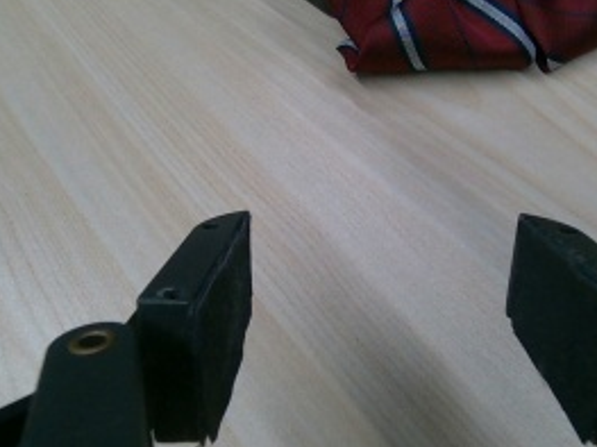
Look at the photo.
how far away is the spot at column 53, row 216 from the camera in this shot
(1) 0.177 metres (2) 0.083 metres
1
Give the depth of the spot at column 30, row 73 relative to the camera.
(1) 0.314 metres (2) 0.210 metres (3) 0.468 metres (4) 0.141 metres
2
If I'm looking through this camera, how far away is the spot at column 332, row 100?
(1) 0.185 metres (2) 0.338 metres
1
